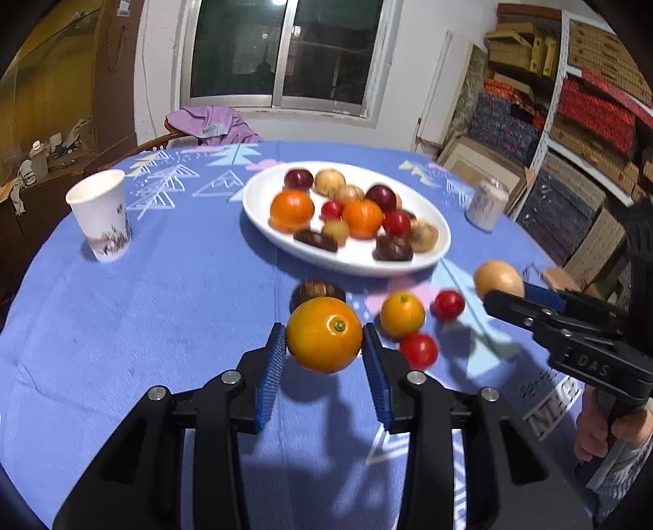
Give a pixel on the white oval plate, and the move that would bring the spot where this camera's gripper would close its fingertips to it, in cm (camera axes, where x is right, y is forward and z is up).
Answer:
[261, 196], offset (-7.6, 16.7, 12.5)

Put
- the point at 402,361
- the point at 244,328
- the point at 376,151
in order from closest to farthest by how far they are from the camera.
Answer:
the point at 402,361 → the point at 244,328 → the point at 376,151

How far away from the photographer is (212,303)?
7.66 inches

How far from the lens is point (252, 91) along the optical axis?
3.704 feet

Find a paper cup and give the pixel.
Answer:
(102,216)

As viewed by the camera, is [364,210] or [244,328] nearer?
[244,328]

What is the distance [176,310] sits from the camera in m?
0.181

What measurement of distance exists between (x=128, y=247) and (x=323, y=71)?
1.450m

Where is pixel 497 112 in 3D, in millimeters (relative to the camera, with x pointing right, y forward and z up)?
(1083, 1043, 971)

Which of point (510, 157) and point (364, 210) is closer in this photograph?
point (364, 210)

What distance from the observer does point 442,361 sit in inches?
7.32

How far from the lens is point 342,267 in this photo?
8.37 inches

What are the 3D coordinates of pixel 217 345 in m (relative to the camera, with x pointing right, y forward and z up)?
(-0.078, 0.168, -0.056)

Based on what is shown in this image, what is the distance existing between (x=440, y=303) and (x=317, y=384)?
133 mm

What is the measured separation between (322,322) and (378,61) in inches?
64.02

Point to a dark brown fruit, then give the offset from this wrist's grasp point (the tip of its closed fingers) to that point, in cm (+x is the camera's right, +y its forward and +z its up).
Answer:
(316, 290), offset (-0.4, 6.6, 1.7)

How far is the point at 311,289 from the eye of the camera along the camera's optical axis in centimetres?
19.7

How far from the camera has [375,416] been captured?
14.7 cm

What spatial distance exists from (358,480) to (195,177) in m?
0.445

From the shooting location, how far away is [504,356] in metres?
0.191
